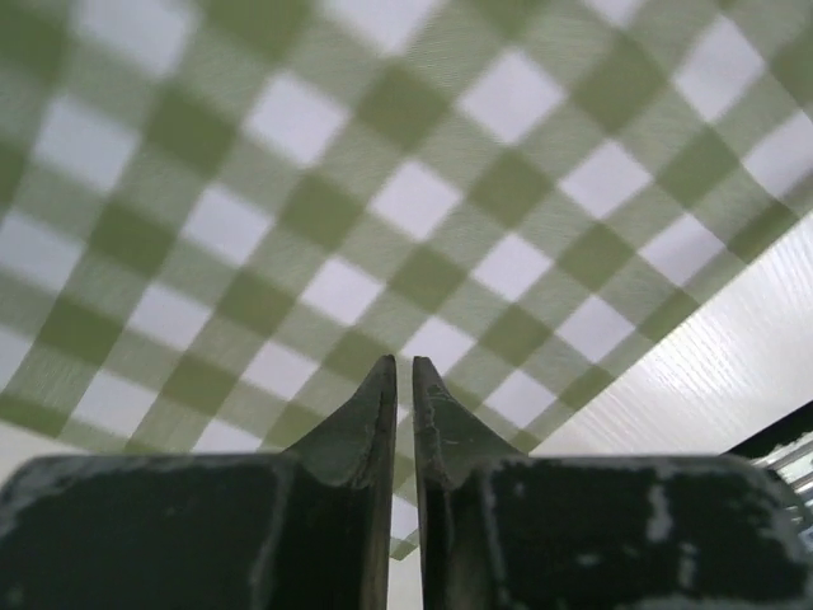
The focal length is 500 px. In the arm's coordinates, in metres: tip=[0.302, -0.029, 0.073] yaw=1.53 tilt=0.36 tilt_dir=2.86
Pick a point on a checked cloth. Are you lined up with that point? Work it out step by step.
Checked cloth: pixel (263, 196)
Going straight down, the gripper lands at: (391, 278)
Error right in the image: about -0.045 m
Error up in the image: about 0.036 m
Image right, in the arm's axes = (cos(yaw), sin(yaw)) = (cos(1.53), sin(1.53)) = (0.041, 0.999)
Image up, in the arm's axes = (-sin(yaw), cos(yaw)) = (-0.999, 0.041)
Move = error right * image right + error up * image up = -0.045 * (0.041, 0.999) + 0.036 * (-0.999, 0.041) = (-0.038, -0.043) m
New position = tip + move = (0.302, -0.029) + (-0.038, -0.043) = (0.264, -0.072) m
Length of the move = sqrt((-0.038)^2 + (-0.043)^2) = 0.057 m
Lined up (within 0.02 m)? 0.057 >= 0.02, so no
